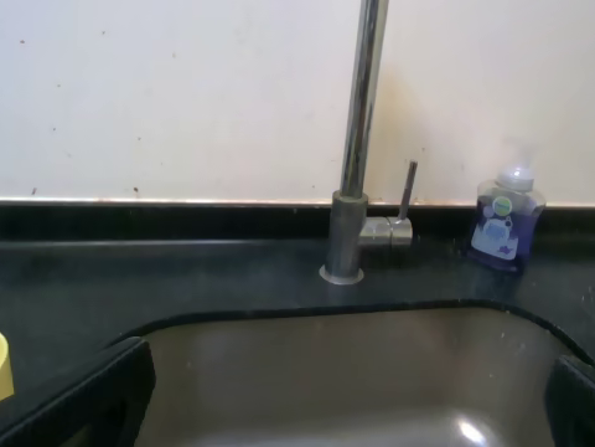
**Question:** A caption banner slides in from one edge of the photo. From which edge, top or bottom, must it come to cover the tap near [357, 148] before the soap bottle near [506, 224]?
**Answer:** Top.

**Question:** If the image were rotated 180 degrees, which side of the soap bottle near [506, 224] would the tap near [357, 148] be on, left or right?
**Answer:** Right.

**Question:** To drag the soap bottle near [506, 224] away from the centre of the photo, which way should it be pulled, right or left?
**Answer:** Right.

